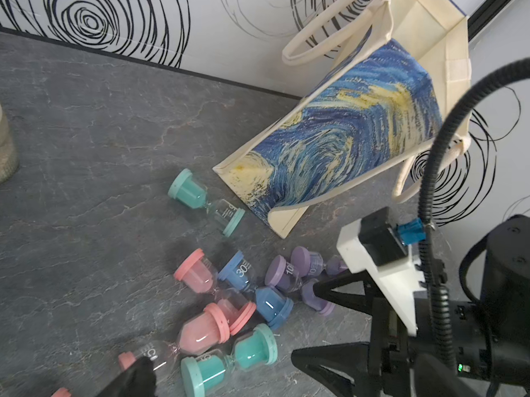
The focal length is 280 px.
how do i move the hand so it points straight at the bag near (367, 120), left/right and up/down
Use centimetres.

10.2 to the right, 2.4 up

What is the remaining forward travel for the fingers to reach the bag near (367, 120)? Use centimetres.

28.2

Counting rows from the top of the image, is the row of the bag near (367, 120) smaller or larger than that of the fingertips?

smaller

